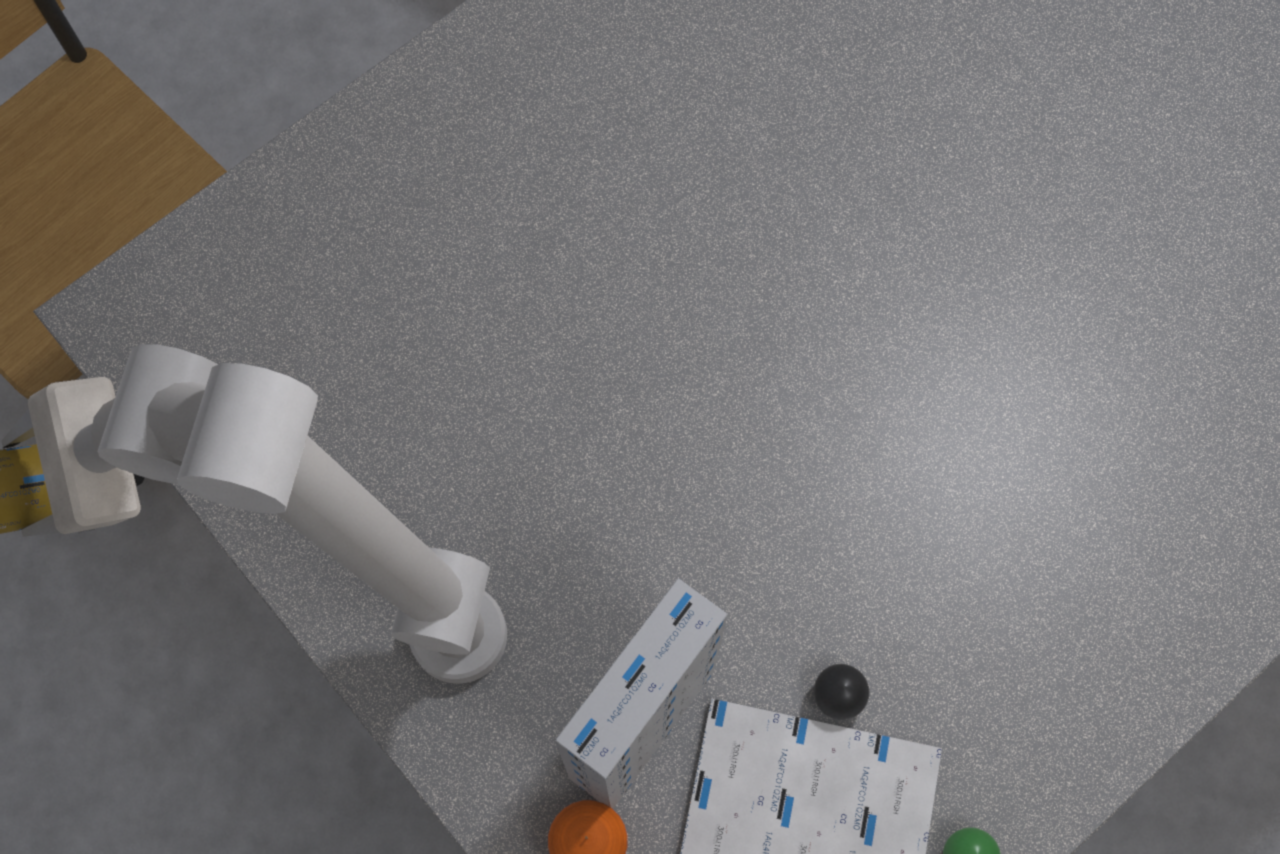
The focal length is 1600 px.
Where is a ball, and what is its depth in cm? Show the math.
Location: (841, 691)
Edge pixels: (821, 672), (861, 711)
Size in pixels = √((861 - 821)² + (711 - 672)²) = 56 px
Real size ≈ 5.5 cm
Distance from the camera = focal length × real size / size in pixels = 1600 × 5.5 / 56 = 157.1 cm
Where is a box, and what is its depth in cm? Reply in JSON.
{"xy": [643, 694], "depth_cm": 137.8}
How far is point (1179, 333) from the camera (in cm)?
179.4
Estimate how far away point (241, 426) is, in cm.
108.0
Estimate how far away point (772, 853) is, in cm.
159.9
